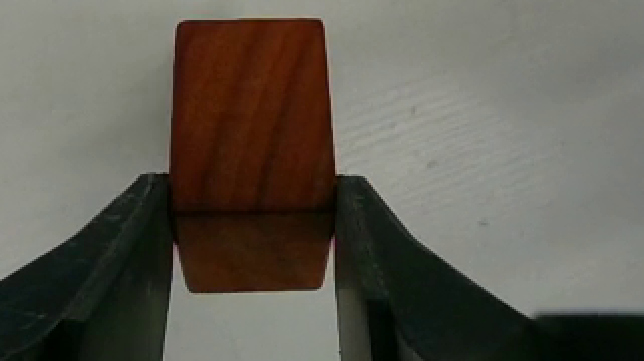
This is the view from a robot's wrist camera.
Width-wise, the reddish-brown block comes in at 1.2in.
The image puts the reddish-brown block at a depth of 5.8in.
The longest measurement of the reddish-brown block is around 2.2in.
